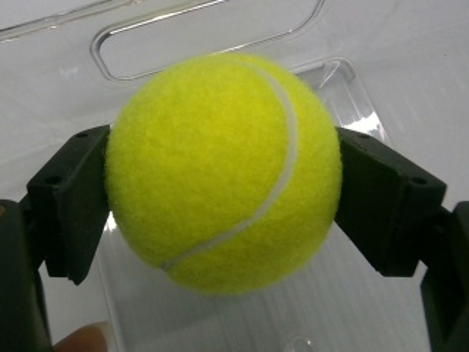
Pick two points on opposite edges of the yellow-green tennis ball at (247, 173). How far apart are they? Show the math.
Real size ≈ 6.7 cm
Edges: (107, 173), (340, 173)
Size in pixels = 340 - 107 = 233 px
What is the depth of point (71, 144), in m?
0.094
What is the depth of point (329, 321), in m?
0.132
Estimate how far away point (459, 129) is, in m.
0.151
